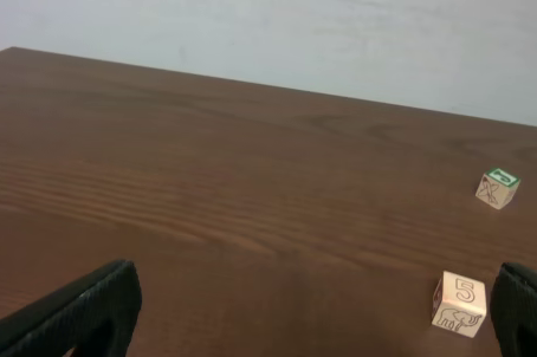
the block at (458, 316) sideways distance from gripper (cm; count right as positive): 10.2
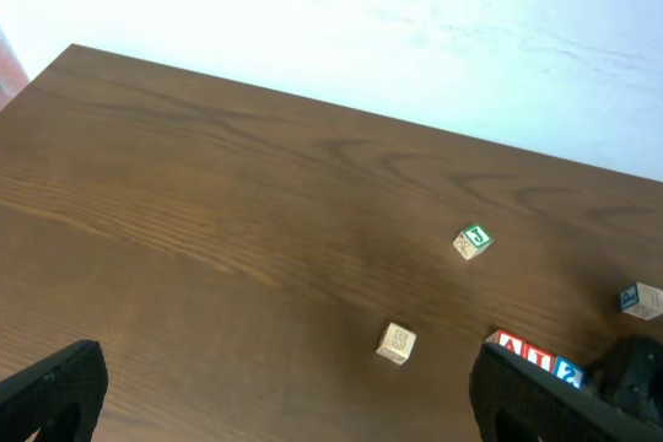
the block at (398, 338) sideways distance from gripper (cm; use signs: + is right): 12.2
